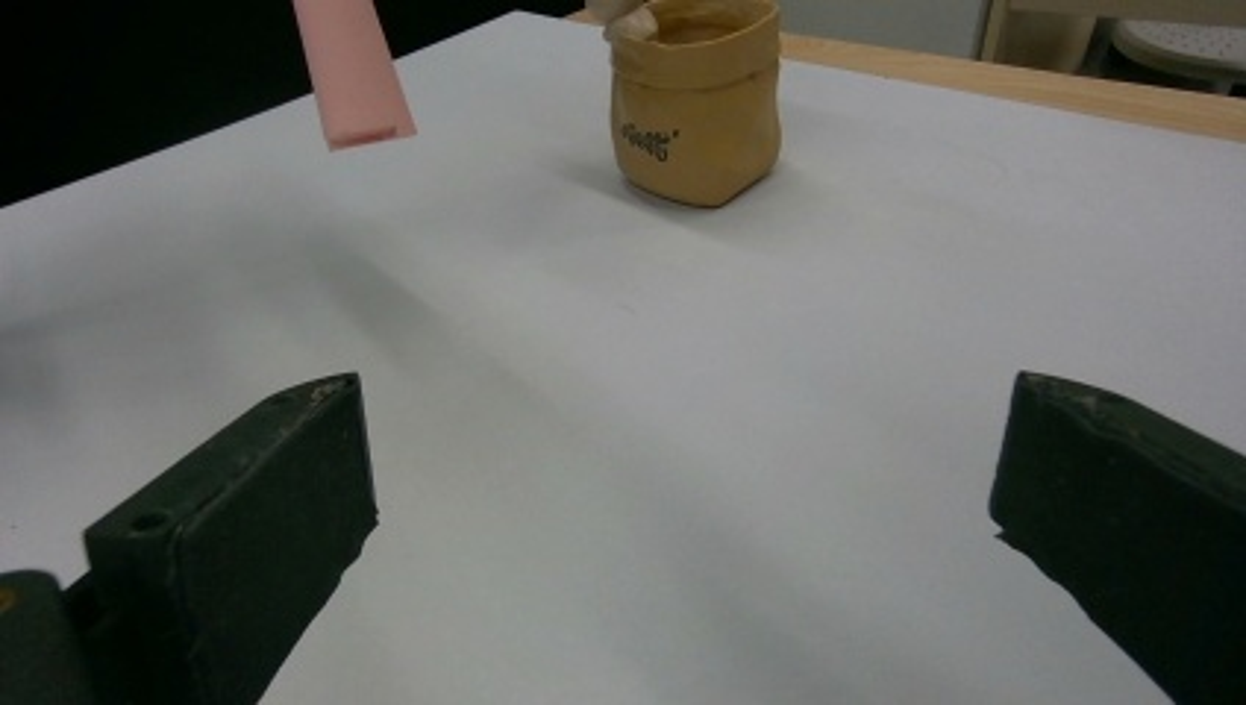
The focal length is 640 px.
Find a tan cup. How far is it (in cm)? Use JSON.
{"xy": [694, 98], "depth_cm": 27.2}
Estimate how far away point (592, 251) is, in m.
0.29
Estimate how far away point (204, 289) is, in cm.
32.7
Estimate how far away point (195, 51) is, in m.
0.60
